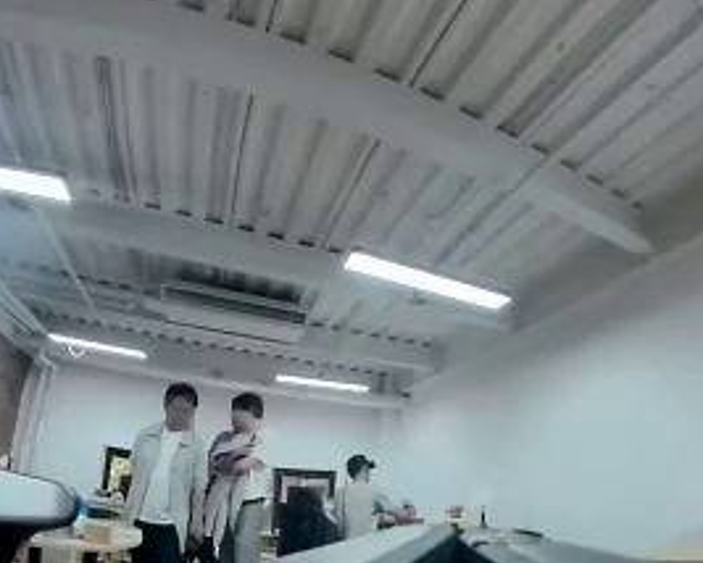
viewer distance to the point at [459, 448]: 13.7 ft
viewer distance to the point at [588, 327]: 9.3 ft
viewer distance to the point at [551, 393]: 10.0 ft
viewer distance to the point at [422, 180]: 8.5 ft
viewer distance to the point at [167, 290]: 12.3 ft
